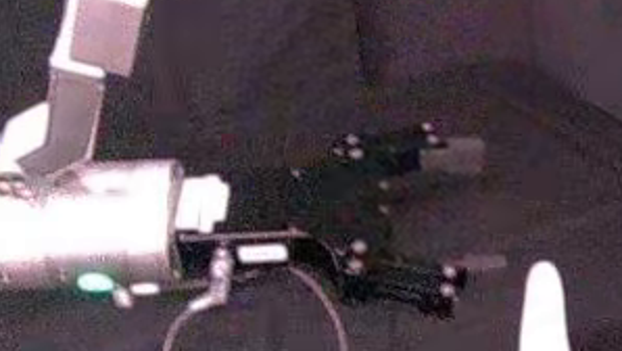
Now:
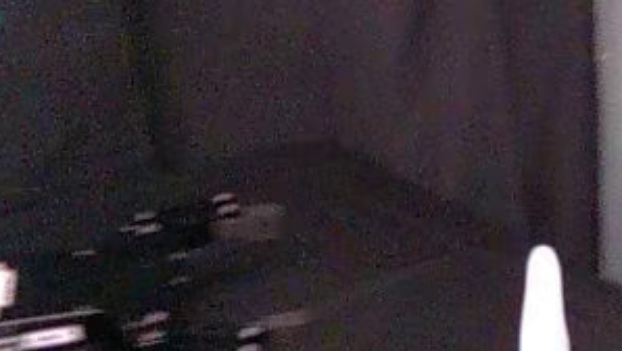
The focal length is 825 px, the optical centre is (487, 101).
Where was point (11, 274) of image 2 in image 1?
[231, 188]
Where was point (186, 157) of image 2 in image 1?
[389, 66]
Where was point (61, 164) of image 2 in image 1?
[276, 65]
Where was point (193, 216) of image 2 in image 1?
[399, 143]
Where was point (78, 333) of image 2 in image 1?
[288, 252]
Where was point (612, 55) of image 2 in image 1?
out of view
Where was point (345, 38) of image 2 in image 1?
out of view
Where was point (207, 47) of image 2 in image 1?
out of view
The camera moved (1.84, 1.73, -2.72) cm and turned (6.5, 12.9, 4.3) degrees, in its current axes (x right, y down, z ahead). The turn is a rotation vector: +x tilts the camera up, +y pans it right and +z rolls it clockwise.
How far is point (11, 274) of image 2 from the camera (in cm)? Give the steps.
Same point in image 1: (231, 188)
Lens distortion: small
Without the rotation = (231, 188) rotated by (-6.5, -12.9, -4.3) degrees = (12, 328)
Parallax in y = 328 - 274 = 54 px
Pixels from centre = 328 - 101 = 227 px
Depth = (focal length * move down - pixels from centre * move ahead) / parallax = (825 * 1.73 - 227 * (-2.72)) / 54 = (1427.25 - (-617.44)) / 54 = 2044.69 / 54 = 37.9 cm
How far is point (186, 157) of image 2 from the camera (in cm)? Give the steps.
Same point in image 1: (389, 66)
Lens distortion: small
Without the rotation = (389, 66) rotated by (-6.5, -12.9, -4.3) degrees = (193, 176)
Parallax in y = 176 - 157 = 19 px
Pixels from centre = 176 - 101 = 75 px
Depth = (focal length * move down - pixels from centre * move ahead) / parallax = (825 * 1.73 - 75 * (-2.72)) / 19 = (1427.25 - (-204)) / 19 = 1631.25 / 19 = 85.9 cm
